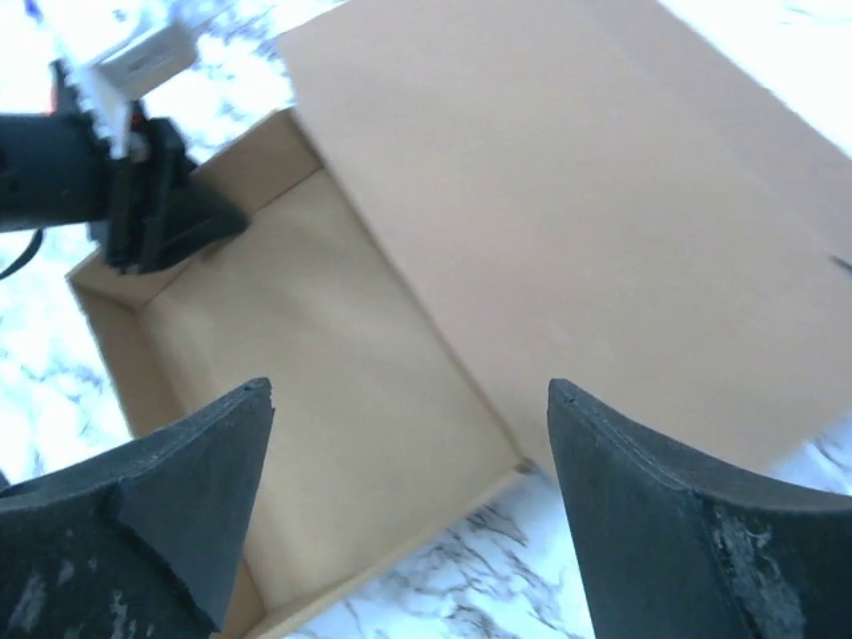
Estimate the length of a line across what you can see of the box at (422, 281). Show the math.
True size: about 44.1 cm
Endpoints: (117, 388), (825, 141)
Apparent size = sqrt((825 - 117)^2 + (388 - 141)^2) = 750 px
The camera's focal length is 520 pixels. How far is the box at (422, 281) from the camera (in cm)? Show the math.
Depth = focal length * true size / apparent size = 520 * 44.1 / 750 = 30.6 cm
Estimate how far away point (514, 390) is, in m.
0.250
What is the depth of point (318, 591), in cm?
30.8
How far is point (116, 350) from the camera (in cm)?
33.8
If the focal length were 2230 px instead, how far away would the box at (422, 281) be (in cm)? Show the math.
Depth = focal length * true size / apparent size = 2230 * 44.1 / 750 = 131.1 cm
